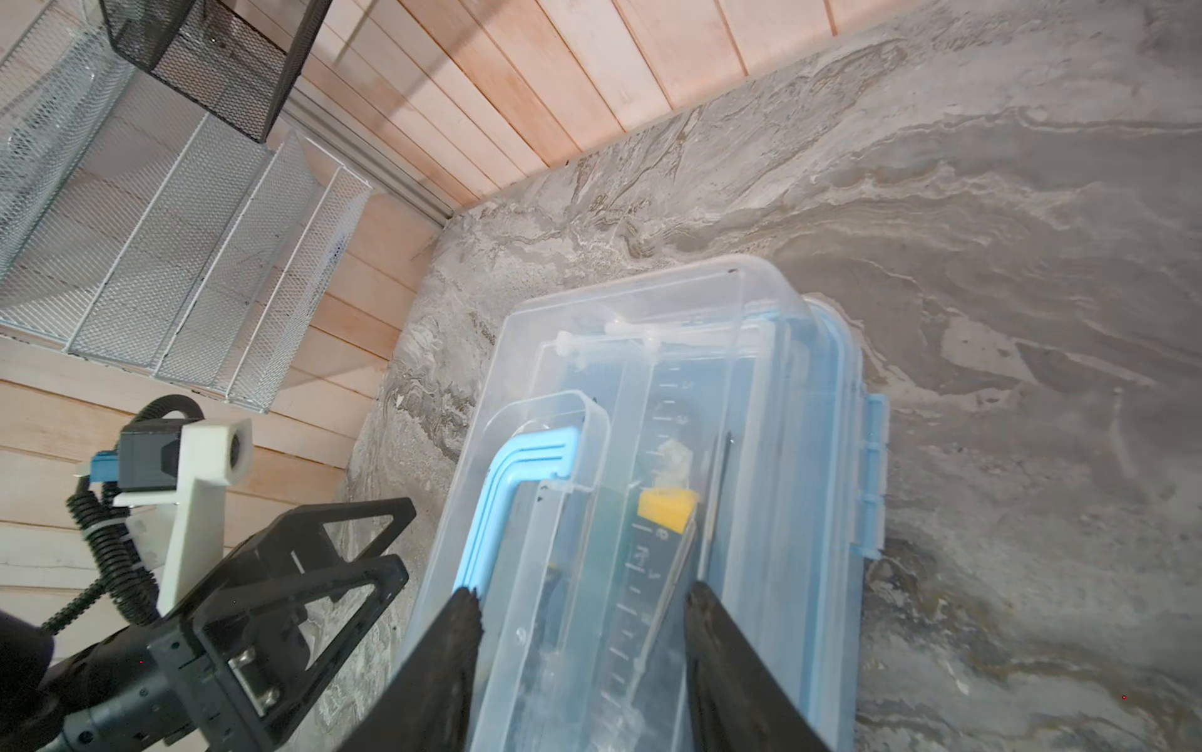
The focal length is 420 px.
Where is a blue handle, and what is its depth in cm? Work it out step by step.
Pixel: (536, 455)
Endpoints: (457, 571), (558, 428)
Apparent size = sqrt((558 - 457)^2 + (571 - 428)^2) = 175 px
Physical size: about 6.6 cm
Distance = focal length * physical size / apparent size = 420 * 6.6 / 175 = 15.8 cm
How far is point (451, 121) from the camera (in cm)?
56.7
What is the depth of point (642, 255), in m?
0.354
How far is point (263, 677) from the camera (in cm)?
19.5
